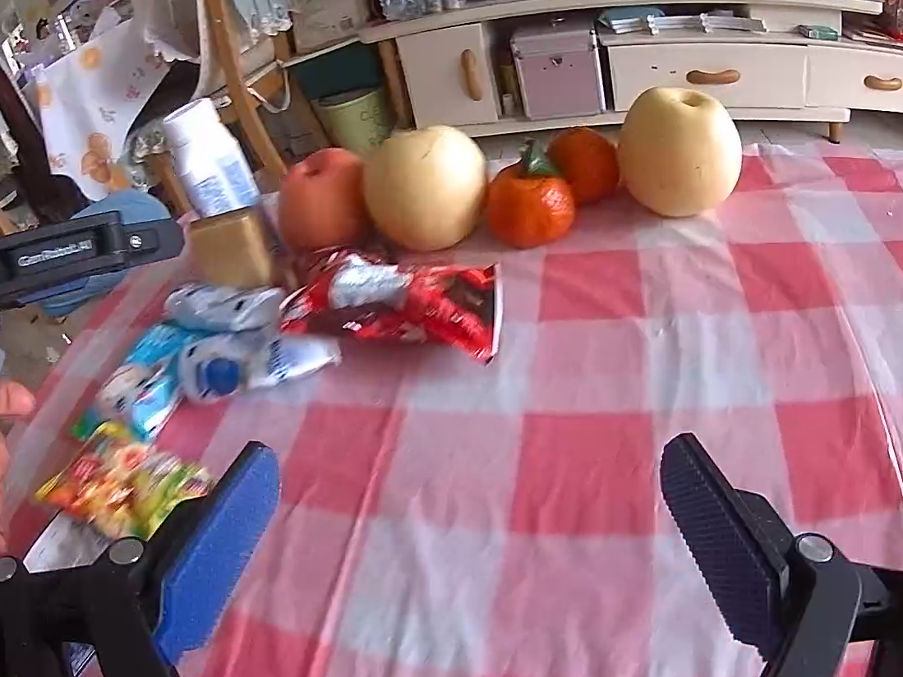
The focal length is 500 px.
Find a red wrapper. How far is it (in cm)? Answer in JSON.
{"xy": [360, 297], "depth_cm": 23.7}
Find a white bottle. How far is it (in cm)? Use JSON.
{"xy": [214, 171], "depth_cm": 30.4}
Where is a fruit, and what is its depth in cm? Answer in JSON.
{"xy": [679, 145], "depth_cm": 25.8}
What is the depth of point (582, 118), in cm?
123.9
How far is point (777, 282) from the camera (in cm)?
23.5
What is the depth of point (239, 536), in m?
0.089
